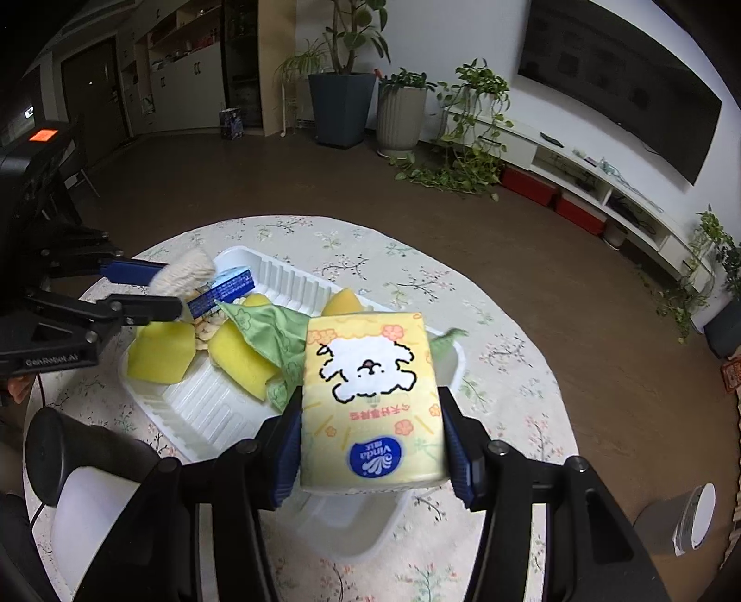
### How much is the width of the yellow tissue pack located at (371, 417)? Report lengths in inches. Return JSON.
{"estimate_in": 2.0}

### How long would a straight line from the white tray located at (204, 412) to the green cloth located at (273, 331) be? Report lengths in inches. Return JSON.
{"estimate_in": 4.4}

